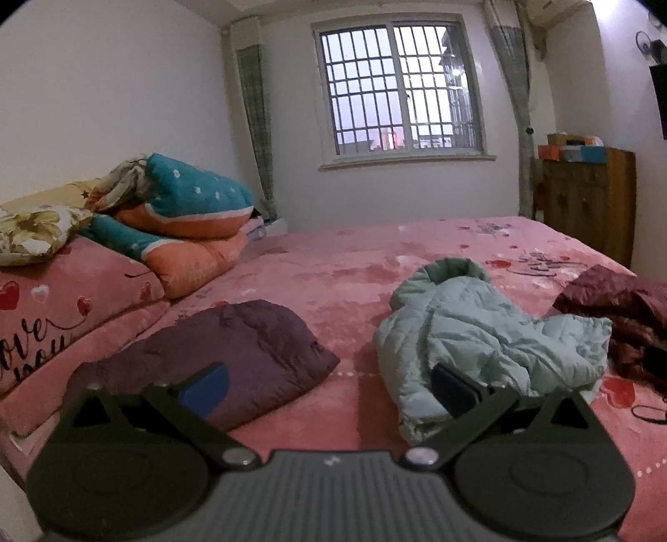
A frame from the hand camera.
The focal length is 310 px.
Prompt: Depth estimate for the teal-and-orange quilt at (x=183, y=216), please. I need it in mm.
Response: Around 816mm

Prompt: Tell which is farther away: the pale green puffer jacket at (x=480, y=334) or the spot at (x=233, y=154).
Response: The spot at (x=233, y=154)

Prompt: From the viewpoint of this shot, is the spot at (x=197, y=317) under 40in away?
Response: Yes

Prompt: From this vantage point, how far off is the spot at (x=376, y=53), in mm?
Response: Around 2104mm

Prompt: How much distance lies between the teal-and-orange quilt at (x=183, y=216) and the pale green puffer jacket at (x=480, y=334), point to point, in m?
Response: Around 0.817m

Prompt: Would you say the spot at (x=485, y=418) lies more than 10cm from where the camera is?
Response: No

